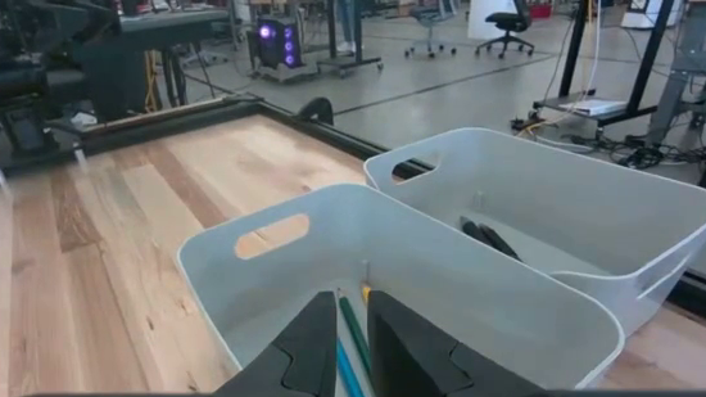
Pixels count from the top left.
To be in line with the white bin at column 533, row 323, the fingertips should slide 105 mm to the right.
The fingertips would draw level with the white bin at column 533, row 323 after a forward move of 90 mm.
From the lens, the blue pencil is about 255 mm away.
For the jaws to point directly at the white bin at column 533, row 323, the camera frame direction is down.
